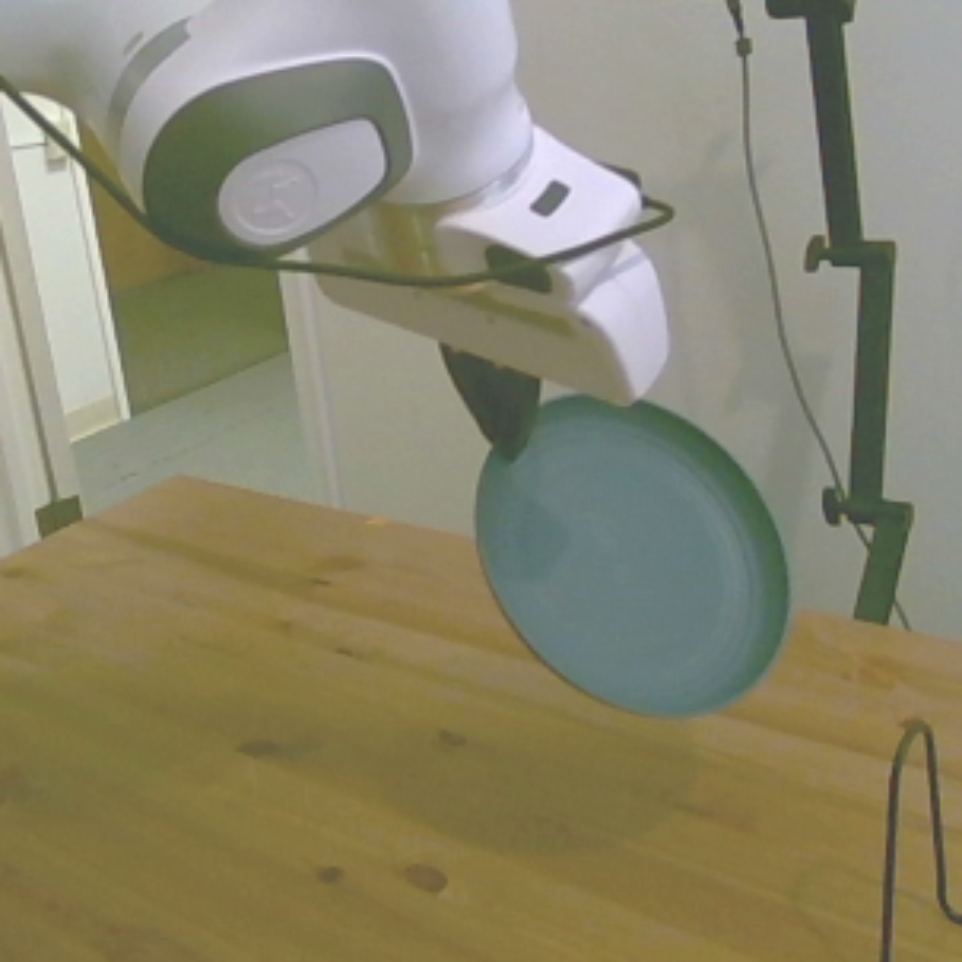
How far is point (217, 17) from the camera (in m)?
0.47
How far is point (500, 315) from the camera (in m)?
0.60
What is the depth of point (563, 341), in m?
0.58
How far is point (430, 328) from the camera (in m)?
0.64
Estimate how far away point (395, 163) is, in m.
0.49
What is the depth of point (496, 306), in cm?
59.7
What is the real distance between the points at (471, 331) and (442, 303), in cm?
2.0
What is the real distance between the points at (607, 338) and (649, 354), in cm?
2.9
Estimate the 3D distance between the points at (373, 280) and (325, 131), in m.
0.18
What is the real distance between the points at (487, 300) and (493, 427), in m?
0.11
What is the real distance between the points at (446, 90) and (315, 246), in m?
0.18
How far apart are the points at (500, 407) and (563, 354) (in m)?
0.09
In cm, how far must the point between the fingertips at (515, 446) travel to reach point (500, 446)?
1.6
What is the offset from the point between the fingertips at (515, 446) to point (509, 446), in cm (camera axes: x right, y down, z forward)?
-0.6, -0.2, -1.9
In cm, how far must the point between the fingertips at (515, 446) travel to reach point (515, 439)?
2.8
